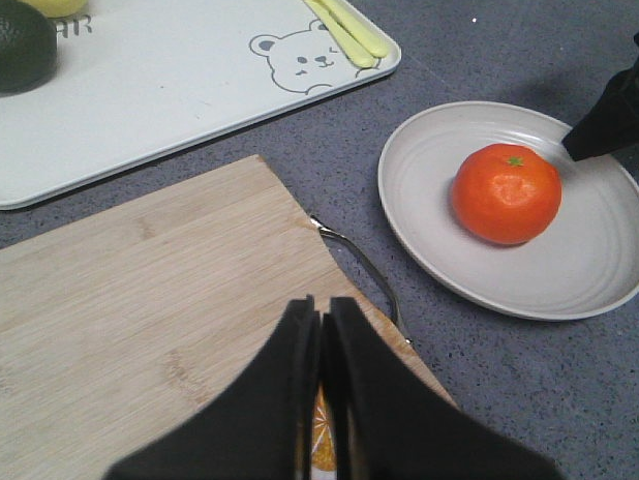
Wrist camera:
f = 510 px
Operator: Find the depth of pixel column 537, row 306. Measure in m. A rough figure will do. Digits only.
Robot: 0.34
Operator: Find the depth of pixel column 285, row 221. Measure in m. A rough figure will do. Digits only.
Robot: 0.34
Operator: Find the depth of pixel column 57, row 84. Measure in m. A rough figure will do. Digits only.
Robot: 0.42
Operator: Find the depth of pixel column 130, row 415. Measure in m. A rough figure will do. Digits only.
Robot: 0.27
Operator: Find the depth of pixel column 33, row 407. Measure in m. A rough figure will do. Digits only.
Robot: 0.26
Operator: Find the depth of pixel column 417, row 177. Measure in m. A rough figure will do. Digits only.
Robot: 0.40
